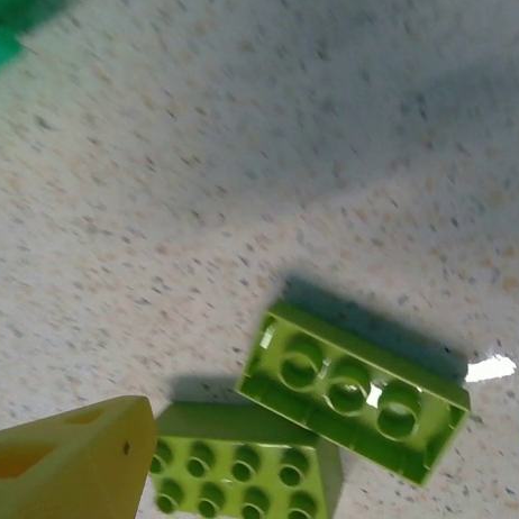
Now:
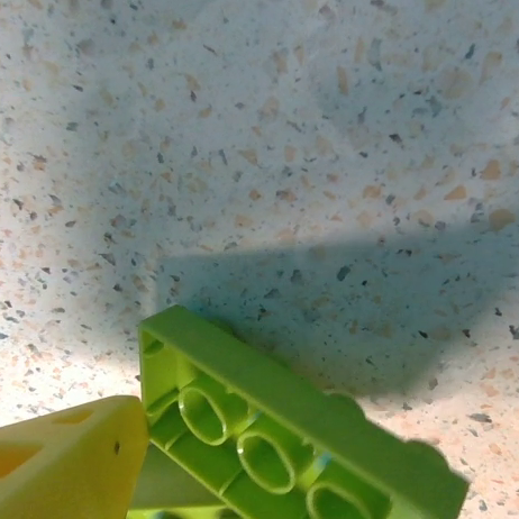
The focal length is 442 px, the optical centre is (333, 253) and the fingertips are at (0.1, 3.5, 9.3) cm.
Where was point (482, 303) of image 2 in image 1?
[489, 335]
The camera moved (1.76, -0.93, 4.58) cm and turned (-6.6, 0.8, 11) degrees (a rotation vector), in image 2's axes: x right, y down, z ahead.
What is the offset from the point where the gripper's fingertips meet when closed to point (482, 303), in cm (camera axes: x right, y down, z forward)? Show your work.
Same point in image 1: (489, 335)
Lens distortion: small
Without the rotation = (489, 335) rotated by (6.6, -0.8, -11) degrees = (488, 253)
Shift in y = 253 - 303 = -50 px
Pixels from centre = 253 - 253 = 0 px
Depth = (focal length * move down - pixels from centre * move ahead) / shift = (442 * (-0.93) - 0 * 4.58) / (-50) = (-411.06 - 0) / (-50) = -411.06 / (-50) = 8.2 cm
Right of the camera = (x - centre x) * depth / focal length = (482 - 333) * 8.2 / 442 = 2.8 cm
Down from the camera = (y - centre y) * depth / focal length = (303 - 253) * 8.2 / 442 = 0.9 cm
Offset = (right, down, depth) - fingertips = (2.8, 0.9, 8.2) - (0.1, 3.5, 9.3) = (2.7, -2.6, -1.1) cm
Between the fingers? no
